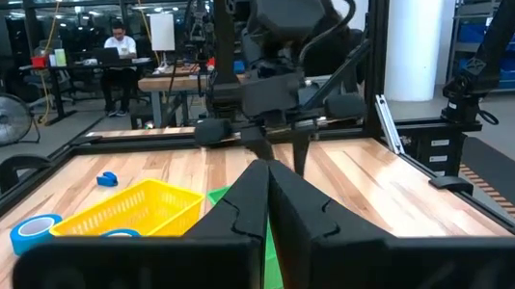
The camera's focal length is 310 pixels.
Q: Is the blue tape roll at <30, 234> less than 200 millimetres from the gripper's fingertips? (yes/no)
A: No
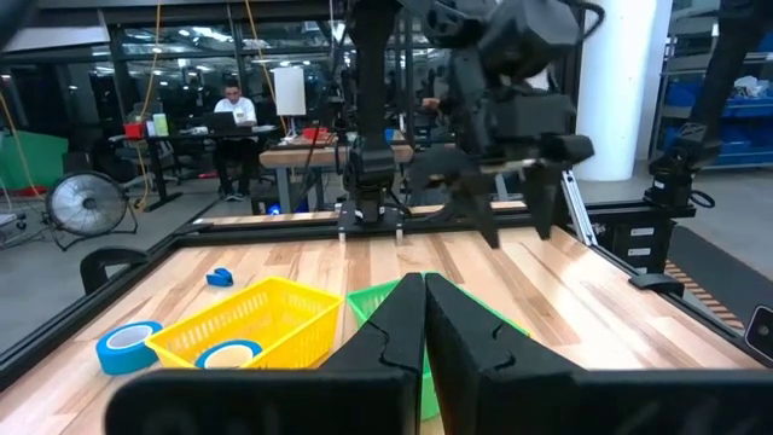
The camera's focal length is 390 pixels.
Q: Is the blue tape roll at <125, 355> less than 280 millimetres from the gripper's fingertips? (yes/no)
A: No
